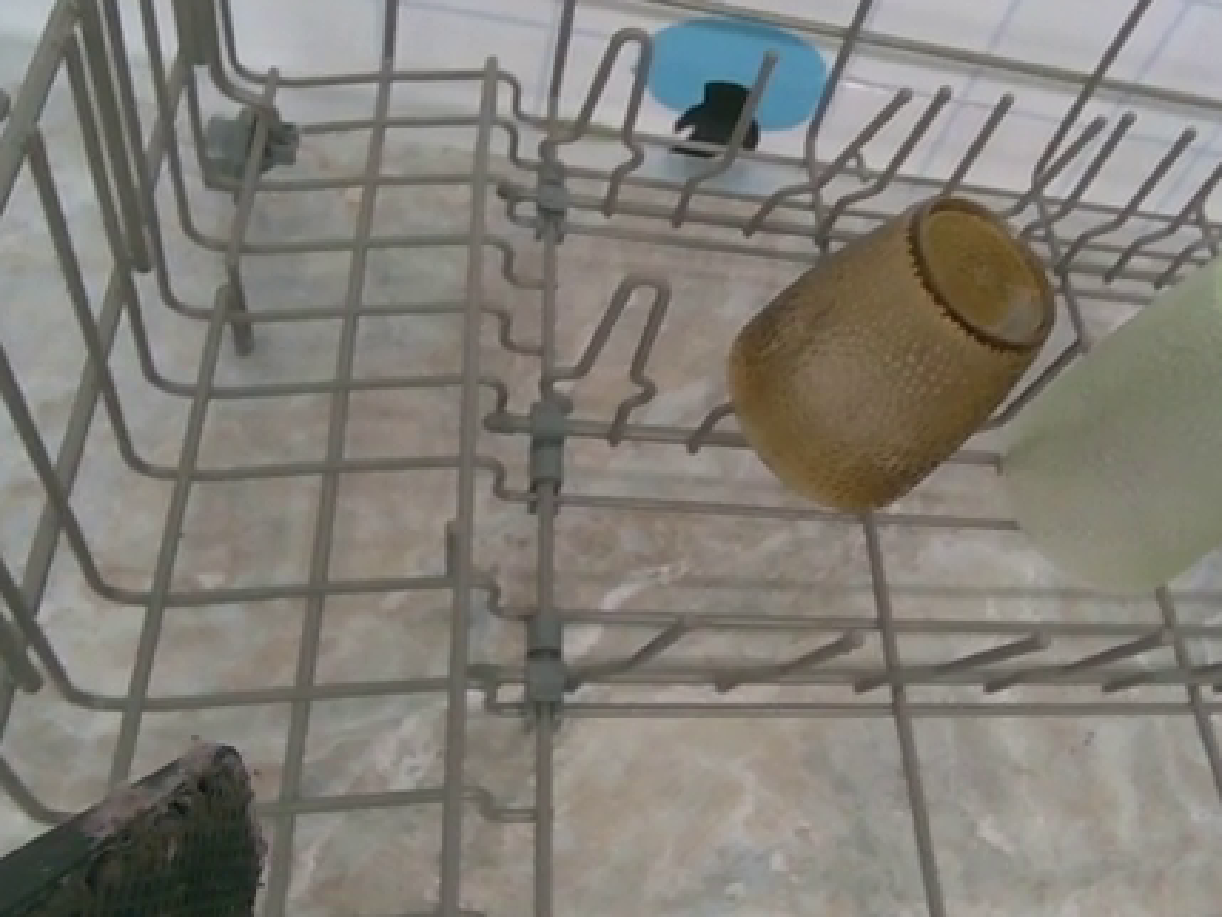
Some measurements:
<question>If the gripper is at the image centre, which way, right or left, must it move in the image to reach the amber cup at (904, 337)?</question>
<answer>right</answer>
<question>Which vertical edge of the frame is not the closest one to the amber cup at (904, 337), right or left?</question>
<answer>left</answer>
